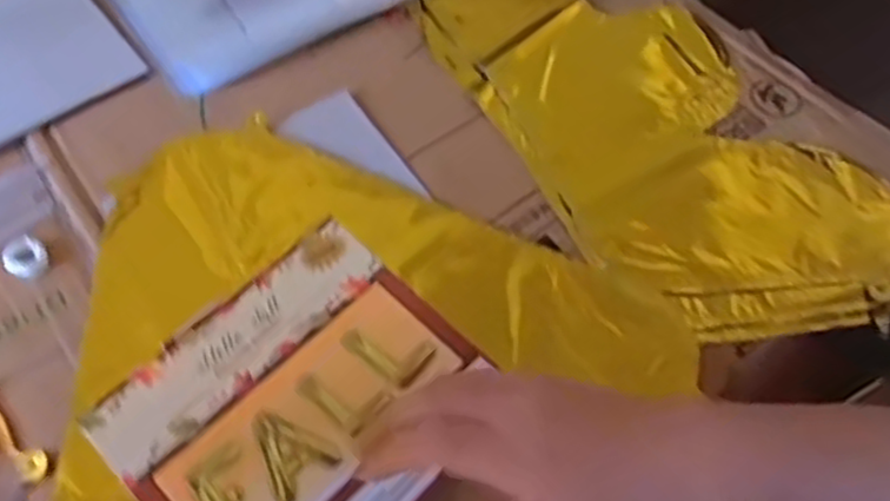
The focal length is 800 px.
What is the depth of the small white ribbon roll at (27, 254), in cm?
51.4
